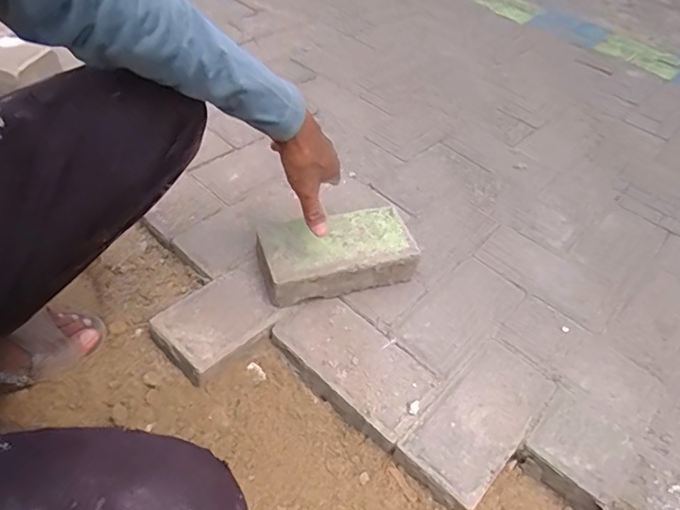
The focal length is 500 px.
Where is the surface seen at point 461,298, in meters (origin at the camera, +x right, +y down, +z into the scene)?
(0.174, 0.062, 0.717)

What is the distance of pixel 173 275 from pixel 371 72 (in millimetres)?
732

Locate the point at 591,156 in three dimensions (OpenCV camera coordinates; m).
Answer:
(0.499, -0.197, 0.996)

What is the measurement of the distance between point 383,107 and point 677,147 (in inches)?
24.88

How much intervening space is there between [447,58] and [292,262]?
84.1cm

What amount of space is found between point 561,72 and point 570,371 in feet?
2.945

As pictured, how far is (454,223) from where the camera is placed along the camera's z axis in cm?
81.0

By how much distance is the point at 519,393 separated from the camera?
626mm

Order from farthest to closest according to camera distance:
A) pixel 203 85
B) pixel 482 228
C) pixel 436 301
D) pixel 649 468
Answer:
1. pixel 482 228
2. pixel 436 301
3. pixel 649 468
4. pixel 203 85

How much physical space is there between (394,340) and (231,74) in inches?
15.23

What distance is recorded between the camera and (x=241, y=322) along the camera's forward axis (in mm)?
638

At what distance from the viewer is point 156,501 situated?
0.191 m

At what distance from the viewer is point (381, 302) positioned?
70.0 centimetres

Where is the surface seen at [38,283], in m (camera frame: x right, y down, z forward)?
(-0.276, 0.026, 0.459)

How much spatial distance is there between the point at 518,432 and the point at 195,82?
0.520 metres

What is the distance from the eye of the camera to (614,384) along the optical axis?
0.647 m

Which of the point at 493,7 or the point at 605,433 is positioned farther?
the point at 493,7

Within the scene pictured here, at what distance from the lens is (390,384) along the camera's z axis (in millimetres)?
618

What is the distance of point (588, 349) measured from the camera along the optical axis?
0.681 meters

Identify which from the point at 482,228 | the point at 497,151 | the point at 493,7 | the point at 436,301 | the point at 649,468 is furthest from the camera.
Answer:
the point at 493,7

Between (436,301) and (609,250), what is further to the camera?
(609,250)

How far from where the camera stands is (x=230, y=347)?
24.32 inches

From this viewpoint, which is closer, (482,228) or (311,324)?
(311,324)
